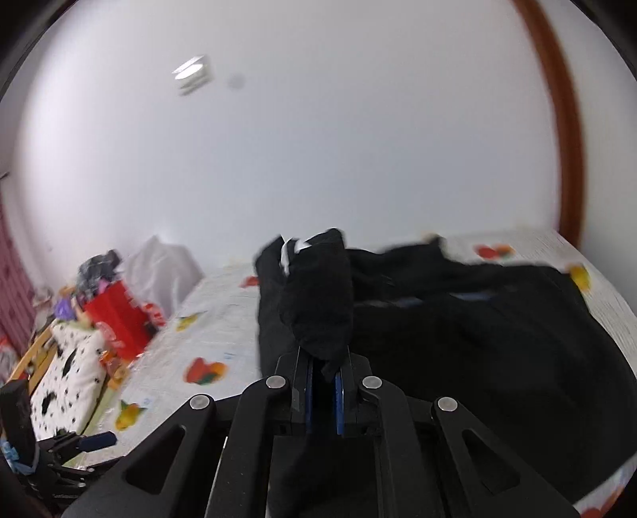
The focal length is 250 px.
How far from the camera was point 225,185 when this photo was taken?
0.489 m

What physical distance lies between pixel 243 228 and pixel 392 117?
391 millimetres

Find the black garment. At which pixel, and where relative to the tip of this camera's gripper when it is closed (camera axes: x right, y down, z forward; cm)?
(458, 327), offset (15.3, 2.8, 12.2)

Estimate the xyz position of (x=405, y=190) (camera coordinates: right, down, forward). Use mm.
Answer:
(152, -152, 430)

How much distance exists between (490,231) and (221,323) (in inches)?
22.52

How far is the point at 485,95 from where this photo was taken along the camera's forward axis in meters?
0.296

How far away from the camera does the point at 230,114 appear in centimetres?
40.4

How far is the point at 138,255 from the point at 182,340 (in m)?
0.317

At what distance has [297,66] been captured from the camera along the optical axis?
0.338 meters

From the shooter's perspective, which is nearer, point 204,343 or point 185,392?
point 185,392

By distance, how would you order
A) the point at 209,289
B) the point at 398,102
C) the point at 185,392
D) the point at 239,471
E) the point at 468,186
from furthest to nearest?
the point at 209,289 > the point at 468,186 > the point at 398,102 > the point at 185,392 > the point at 239,471

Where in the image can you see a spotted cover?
(68,379)

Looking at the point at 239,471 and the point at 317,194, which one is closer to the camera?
the point at 239,471

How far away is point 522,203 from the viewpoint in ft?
1.247

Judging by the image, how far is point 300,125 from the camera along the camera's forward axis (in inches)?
15.83

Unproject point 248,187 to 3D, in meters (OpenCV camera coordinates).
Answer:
(-0.161, -0.176, 0.484)

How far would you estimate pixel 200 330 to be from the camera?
1.406 feet

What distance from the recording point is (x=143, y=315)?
0.655 meters

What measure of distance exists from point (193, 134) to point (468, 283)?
23.92 inches
